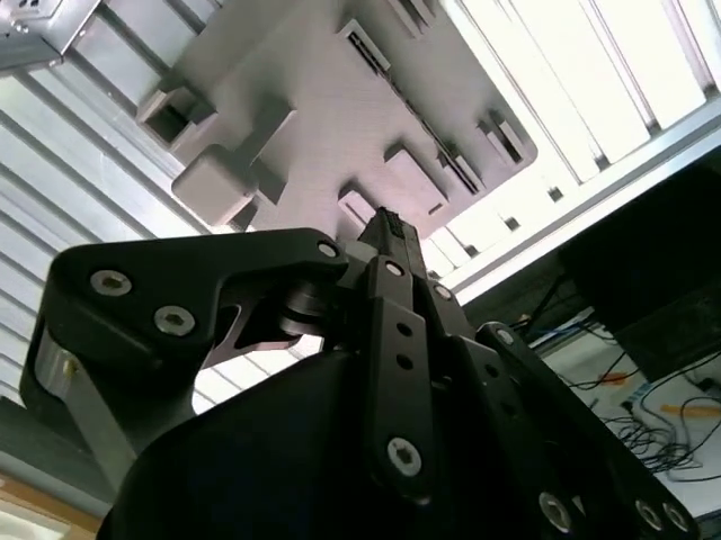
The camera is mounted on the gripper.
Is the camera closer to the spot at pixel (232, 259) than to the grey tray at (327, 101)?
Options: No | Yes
Yes
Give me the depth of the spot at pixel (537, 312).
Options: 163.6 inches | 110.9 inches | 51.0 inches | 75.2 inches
51.0 inches
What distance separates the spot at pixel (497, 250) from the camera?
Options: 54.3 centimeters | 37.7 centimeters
37.7 centimeters
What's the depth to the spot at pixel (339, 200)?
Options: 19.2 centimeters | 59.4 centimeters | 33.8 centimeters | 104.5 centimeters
33.8 centimeters
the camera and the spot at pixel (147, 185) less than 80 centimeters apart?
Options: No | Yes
Yes
